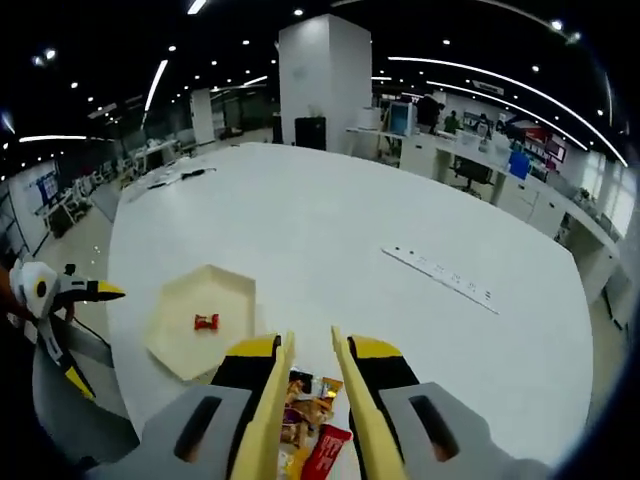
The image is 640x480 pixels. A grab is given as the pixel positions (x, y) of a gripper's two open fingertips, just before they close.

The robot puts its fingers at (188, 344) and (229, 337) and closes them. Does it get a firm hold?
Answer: No

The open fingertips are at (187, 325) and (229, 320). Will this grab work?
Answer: Yes

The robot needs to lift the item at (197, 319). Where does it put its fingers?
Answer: [[185, 329], [231, 315]]

